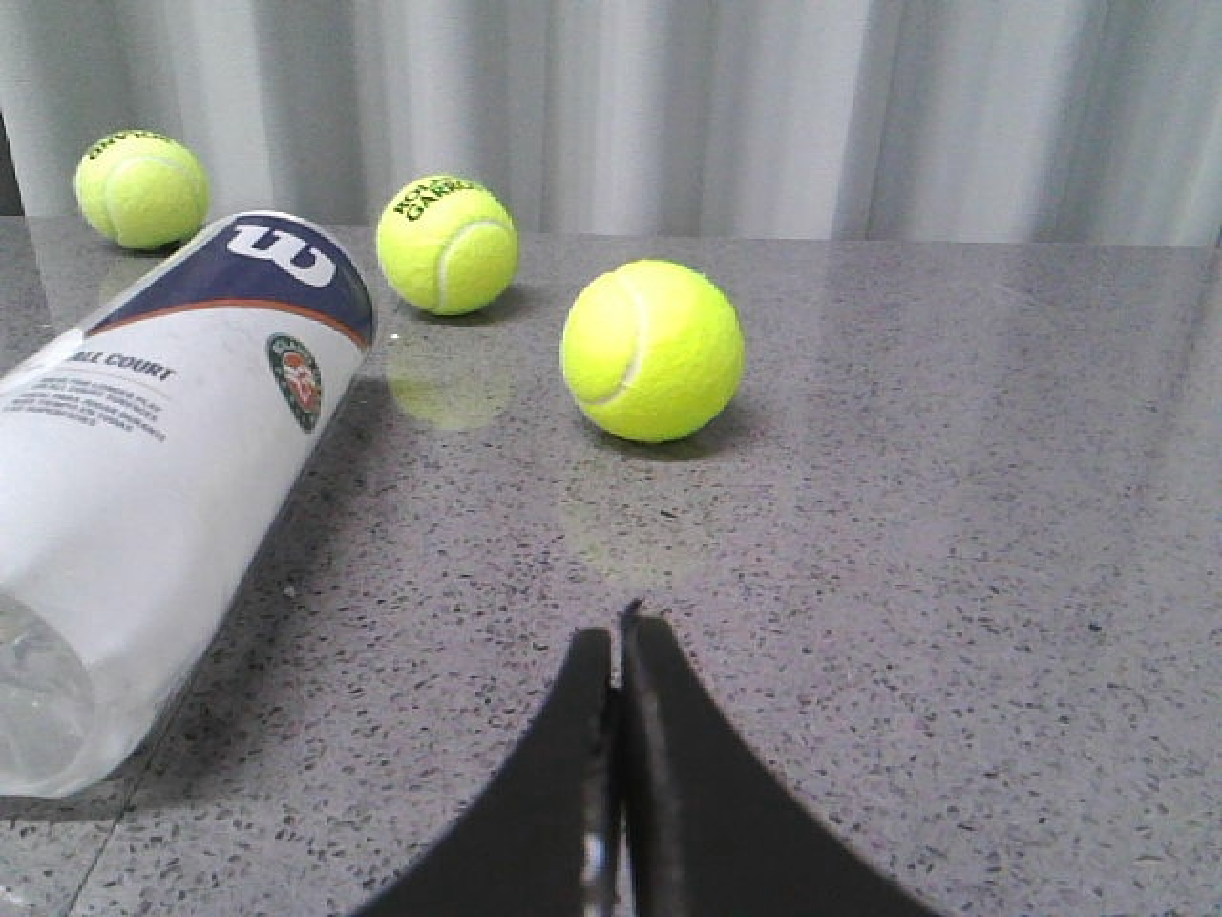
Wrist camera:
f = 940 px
### How far does the tennis ball at column 447, row 237 lie from the point of view of this shot? Tell me briefly.
Depth: 43.5 cm.

### What would you say the width of the tennis ball at column 447, row 237 is? Tell me briefly.
Around 6.5 cm, I'd say.

